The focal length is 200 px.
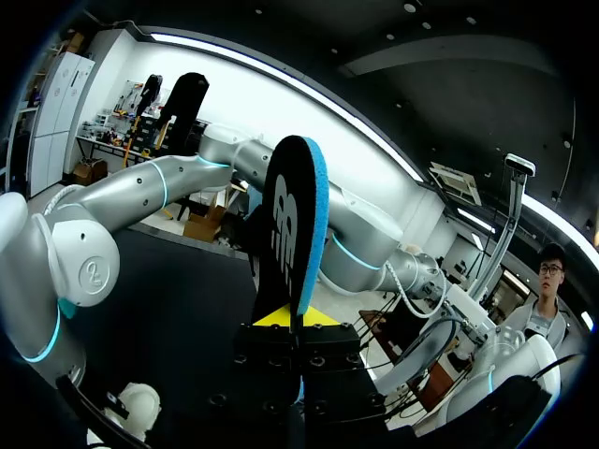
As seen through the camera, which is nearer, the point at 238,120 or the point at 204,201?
the point at 238,120

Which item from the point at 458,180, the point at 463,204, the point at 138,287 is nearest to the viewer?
the point at 138,287

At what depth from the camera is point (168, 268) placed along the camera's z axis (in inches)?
26.51

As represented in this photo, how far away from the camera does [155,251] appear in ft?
2.32

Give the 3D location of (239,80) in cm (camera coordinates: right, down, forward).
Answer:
(-91.2, -230.4, 233.6)

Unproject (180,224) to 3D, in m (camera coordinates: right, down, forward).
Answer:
(-1.622, -0.058, 2.386)

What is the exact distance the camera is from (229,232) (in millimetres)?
2455

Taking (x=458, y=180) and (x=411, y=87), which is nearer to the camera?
(x=411, y=87)

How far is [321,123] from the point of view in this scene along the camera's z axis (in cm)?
310.3

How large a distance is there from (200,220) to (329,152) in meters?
2.46

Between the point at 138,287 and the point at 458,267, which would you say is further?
the point at 458,267

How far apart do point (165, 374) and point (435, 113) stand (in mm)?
4184

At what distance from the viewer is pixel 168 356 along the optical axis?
36.9cm

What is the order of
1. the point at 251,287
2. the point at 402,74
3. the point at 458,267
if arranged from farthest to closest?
the point at 458,267, the point at 402,74, the point at 251,287

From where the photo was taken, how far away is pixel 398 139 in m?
3.30

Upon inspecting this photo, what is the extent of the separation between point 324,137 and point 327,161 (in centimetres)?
43.7

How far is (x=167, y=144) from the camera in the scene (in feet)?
6.74

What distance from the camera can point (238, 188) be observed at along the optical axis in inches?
100.36

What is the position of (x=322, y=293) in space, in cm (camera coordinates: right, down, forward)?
(34.2, 89.3, 264.5)

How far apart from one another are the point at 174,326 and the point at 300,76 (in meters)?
3.21

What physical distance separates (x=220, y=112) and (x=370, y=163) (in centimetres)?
299.3

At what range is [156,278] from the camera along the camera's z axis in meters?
0.59

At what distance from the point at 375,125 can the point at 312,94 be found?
1.30m
